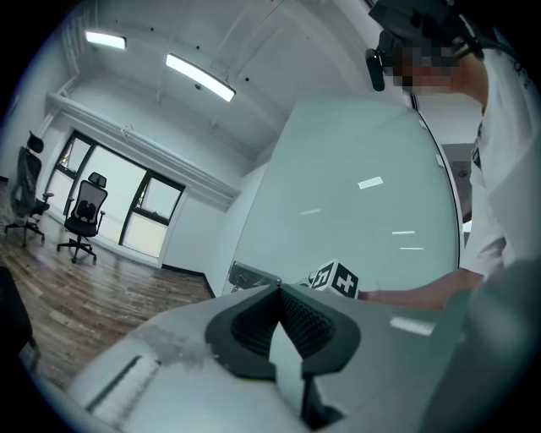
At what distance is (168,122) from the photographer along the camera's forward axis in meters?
1.661

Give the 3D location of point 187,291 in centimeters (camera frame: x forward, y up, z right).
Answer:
(155.9, -110.9, -128.0)

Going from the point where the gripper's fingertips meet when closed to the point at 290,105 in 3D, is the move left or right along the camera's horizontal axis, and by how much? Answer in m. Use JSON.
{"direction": "right", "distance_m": 0.294}

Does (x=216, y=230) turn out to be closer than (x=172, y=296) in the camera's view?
No

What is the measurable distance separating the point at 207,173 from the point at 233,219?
96.3 cm

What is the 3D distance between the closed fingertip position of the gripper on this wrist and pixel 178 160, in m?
2.493

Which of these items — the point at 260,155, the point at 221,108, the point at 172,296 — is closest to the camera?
the point at 172,296

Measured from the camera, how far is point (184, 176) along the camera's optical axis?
2.021m

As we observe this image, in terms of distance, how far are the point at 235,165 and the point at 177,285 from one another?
252.5 cm

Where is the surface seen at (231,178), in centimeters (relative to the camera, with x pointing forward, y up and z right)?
(257.4, 84.3, -87.2)

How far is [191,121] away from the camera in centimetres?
193.9

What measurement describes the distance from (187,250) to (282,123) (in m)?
2.877

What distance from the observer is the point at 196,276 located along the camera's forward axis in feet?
7.122

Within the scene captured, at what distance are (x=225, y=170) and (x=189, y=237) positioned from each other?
1.510 meters

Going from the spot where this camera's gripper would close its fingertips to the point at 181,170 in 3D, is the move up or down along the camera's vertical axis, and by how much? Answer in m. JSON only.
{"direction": "up", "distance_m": 0.914}

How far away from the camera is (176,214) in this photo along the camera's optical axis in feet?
6.546

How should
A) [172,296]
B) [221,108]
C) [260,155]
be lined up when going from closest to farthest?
[172,296], [221,108], [260,155]

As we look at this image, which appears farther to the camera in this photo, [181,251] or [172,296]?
[181,251]

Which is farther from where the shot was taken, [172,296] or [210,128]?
[210,128]

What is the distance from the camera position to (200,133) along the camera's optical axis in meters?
2.098

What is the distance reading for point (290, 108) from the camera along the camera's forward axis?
1.790 m

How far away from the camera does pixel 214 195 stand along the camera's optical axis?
2453 mm

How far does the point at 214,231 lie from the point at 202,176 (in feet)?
3.588

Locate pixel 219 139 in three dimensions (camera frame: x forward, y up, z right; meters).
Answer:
(2.365, 1.680, -1.131)

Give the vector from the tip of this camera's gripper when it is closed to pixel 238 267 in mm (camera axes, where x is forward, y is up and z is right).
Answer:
(270, -104, -113)

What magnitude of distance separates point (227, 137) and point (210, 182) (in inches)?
44.93

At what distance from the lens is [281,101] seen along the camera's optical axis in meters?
1.691
